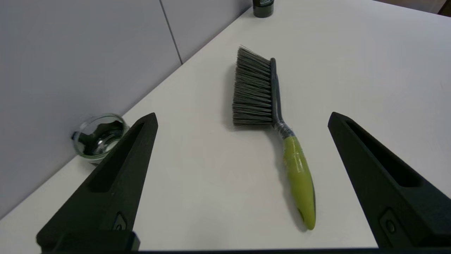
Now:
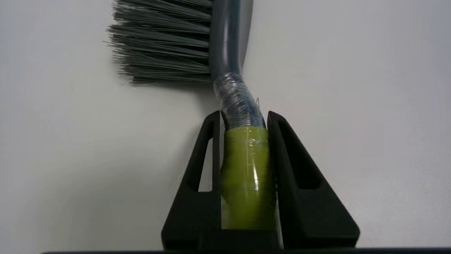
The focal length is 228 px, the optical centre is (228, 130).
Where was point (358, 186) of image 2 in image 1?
[328, 166]
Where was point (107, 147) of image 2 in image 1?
[232, 162]
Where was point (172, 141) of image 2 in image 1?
[256, 158]
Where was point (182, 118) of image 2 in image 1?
[258, 150]
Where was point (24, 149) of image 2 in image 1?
[199, 166]
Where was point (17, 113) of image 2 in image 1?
[192, 154]
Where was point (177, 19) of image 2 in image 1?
[254, 115]
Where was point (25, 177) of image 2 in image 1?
[203, 176]
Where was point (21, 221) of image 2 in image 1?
[206, 190]
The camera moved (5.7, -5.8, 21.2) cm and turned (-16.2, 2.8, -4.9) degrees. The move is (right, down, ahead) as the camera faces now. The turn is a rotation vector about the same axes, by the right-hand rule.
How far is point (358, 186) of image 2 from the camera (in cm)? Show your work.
Same point in image 1: (328, 166)
Lens distortion: small
With the camera's turn undone = (328, 166) rotated by (16.2, -2.8, 4.9) degrees = (314, 109)
Disparity in y = 109 - 186 = -77 px
Pixels from centre = 109 - 130 = -21 px
Depth = (focal length · move down - pixels from centre · move ahead) / disparity = (228 · (-5.8) - (-21) · 21.2) / (-77) = (-1322.4 - (-445.2)) / (-77) = -877.2 / (-77) = 11.4 cm
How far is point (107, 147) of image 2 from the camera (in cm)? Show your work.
Same point in image 1: (232, 162)
Lens distortion: small
With the camera's turn undone = (232, 162) rotated by (16.2, -2.8, 4.9) degrees = (221, 97)
Disparity in x = 221 - 107 = 114 px
Pixels from centre = 221 - 228 = -7 px
Depth = (focal length · move right - pixels from centre · move ahead) / disparity = (228 · 5.7 - (-7) · 21.2) / 114 = (1299.6 - (-148.4)) / 114 = 1448 / 114 = 12.7 cm
